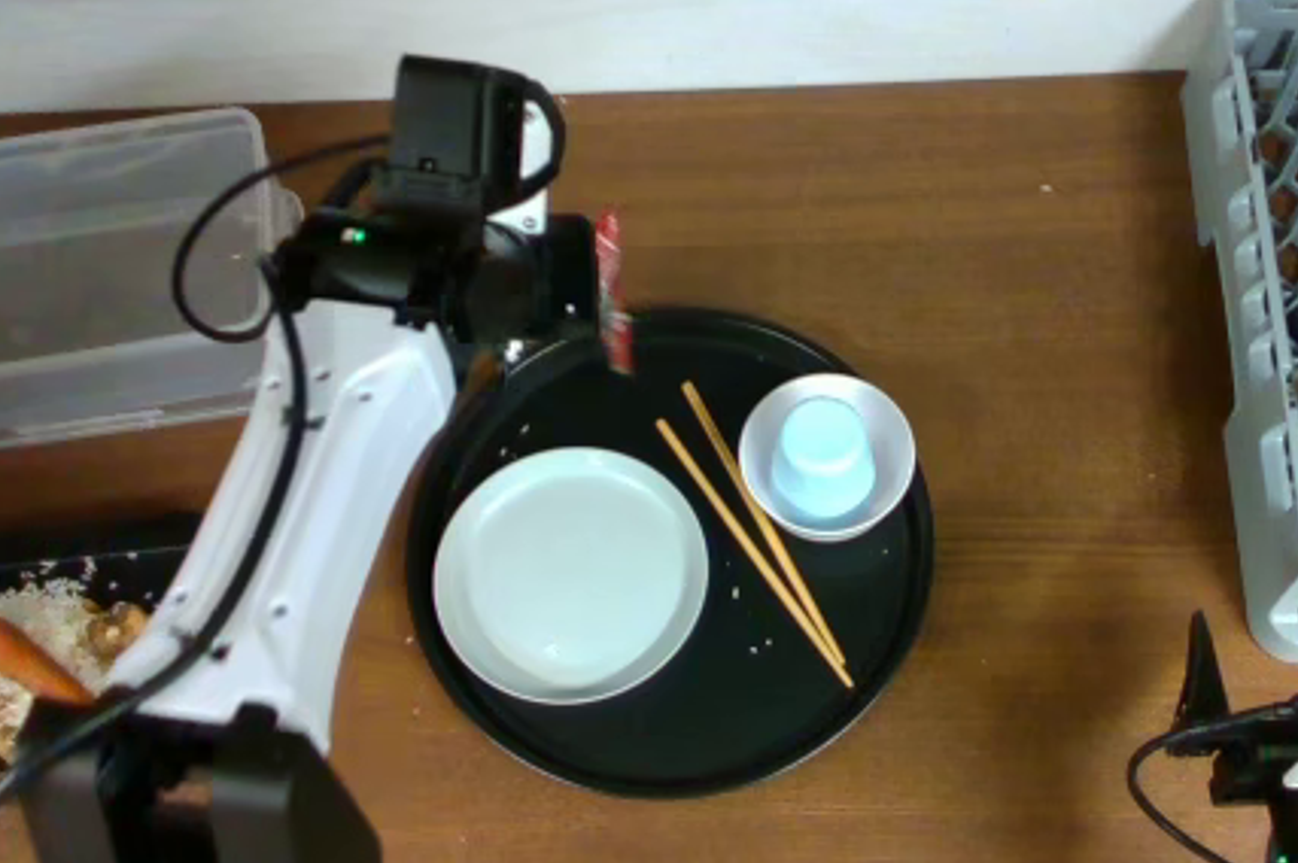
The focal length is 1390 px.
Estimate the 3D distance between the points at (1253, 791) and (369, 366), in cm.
50.1
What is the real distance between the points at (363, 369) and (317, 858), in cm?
18.2
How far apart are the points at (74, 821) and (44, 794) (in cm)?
1.3
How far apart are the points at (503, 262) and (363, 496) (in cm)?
14.1
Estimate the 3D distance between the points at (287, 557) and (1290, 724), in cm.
49.3
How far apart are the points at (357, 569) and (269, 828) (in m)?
0.110
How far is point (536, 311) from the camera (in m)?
0.739
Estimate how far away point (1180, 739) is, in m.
0.729
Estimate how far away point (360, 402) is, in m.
0.519
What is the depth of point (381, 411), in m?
0.523
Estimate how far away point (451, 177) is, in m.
0.611
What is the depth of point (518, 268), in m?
0.677
